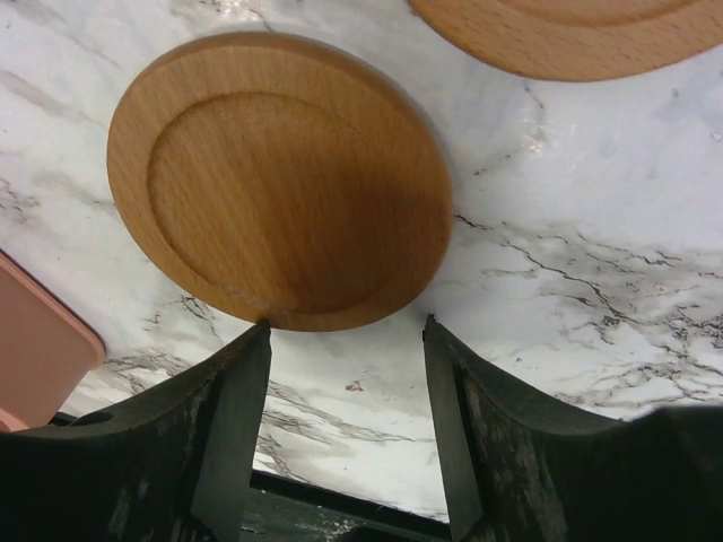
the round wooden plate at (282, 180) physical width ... 9 centimetres
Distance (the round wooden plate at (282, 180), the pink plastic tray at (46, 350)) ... 12 centimetres
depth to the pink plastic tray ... 16 centimetres
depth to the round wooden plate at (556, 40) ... 8 centimetres
